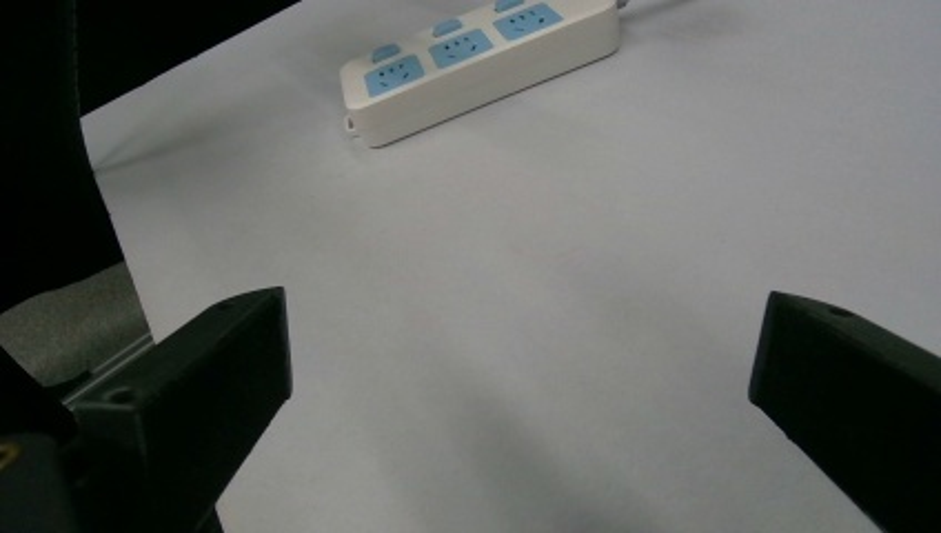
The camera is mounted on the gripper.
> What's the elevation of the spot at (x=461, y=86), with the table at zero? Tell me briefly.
It's 1.9 cm up.
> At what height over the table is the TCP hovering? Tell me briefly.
The tips are 6.4 cm up.
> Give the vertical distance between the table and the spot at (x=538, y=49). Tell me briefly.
Its height is 2.2 cm.
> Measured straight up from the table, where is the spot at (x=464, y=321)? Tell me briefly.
Its height is 0.0 cm.
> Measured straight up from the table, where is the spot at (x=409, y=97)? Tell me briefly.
Its height is 2.4 cm.
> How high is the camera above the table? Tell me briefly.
The camera is at 15.3 cm.
